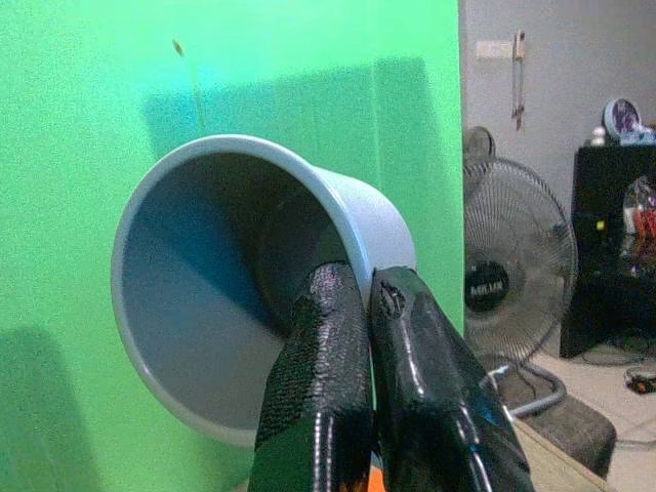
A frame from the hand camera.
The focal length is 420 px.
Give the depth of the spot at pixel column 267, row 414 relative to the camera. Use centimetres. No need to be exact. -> About 6cm from the camera.
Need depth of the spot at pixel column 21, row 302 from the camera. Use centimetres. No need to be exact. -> I'd say 26cm.
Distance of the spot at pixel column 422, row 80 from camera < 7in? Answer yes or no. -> No.
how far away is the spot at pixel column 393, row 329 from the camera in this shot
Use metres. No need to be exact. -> About 0.07m from the camera.
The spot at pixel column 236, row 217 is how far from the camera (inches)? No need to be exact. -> It's about 6in away.
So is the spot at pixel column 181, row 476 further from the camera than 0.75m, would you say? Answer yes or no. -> No.
